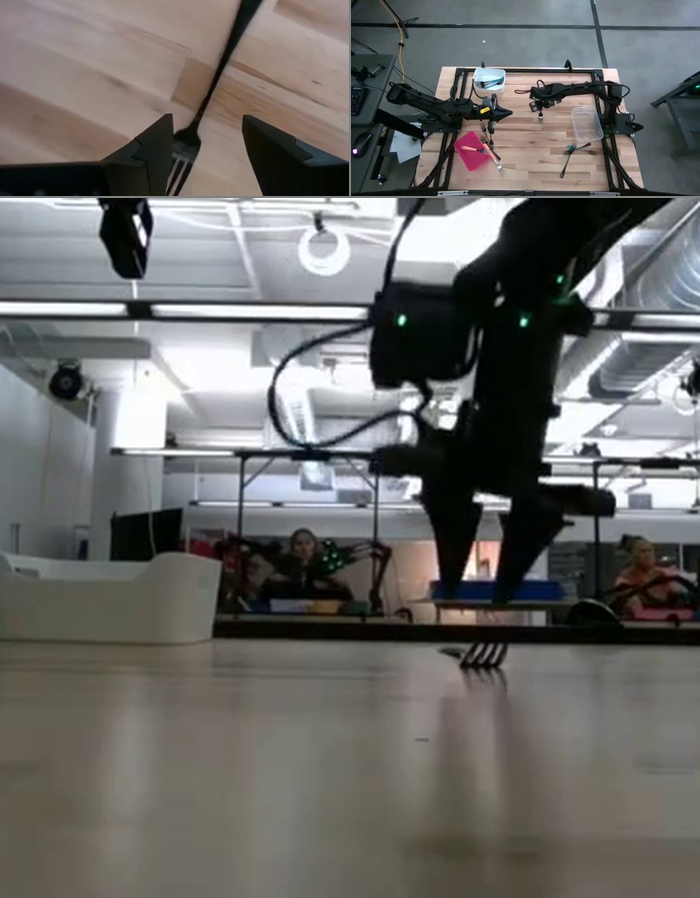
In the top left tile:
How much space is there between your fingertips and the dark fork at x=221, y=71?
About 5.2 centimeters
